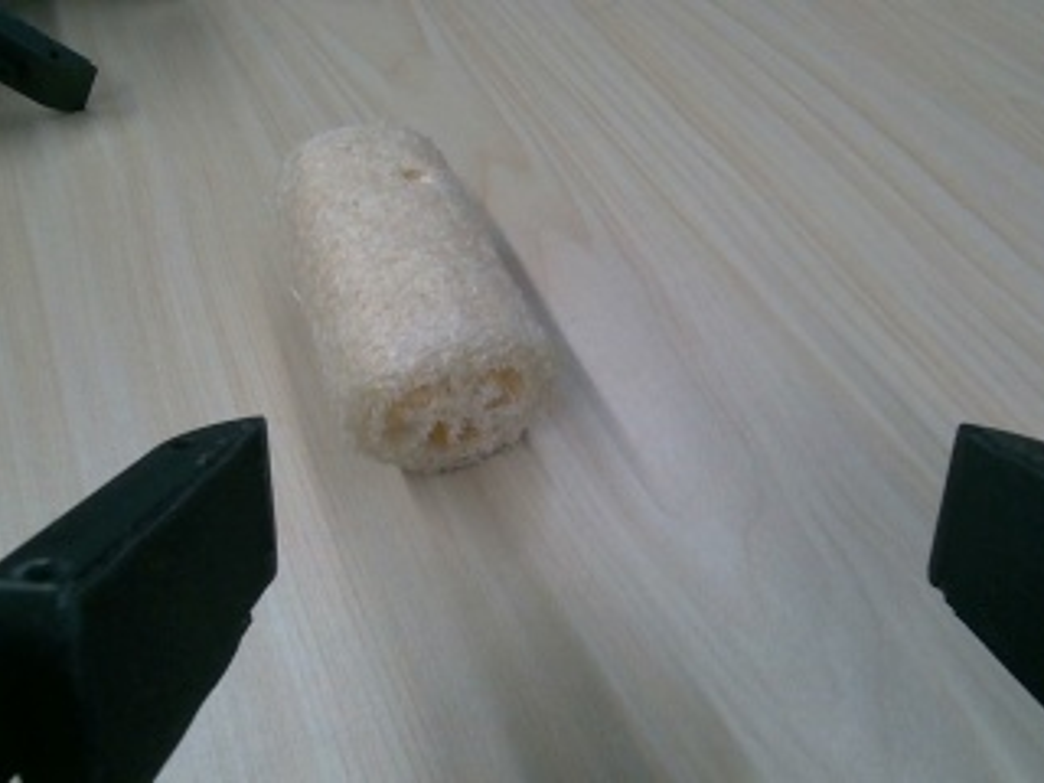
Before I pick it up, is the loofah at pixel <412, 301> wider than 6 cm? No
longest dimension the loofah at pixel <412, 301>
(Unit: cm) Around 8.9 cm
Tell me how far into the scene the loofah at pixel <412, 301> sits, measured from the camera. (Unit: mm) Around 144 mm
